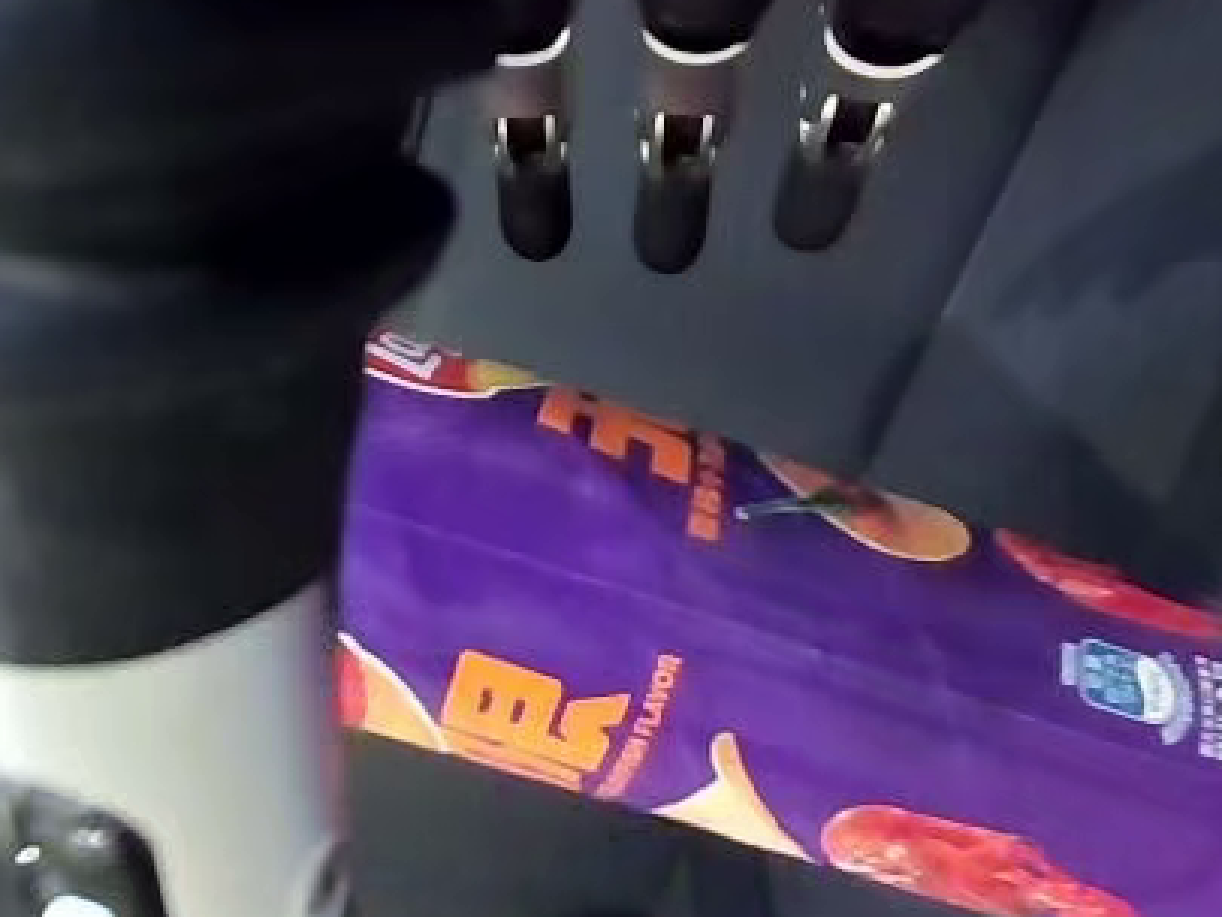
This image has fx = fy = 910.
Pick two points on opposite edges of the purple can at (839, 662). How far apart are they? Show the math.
True size: about 5.6 cm
Edge pixels: (783, 852), (890, 496)
Size in the image = sqrt((890 - 783)^2 + (852 - 496)^2) = 372 px
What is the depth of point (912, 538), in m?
0.138
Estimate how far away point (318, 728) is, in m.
0.076
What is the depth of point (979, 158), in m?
0.297
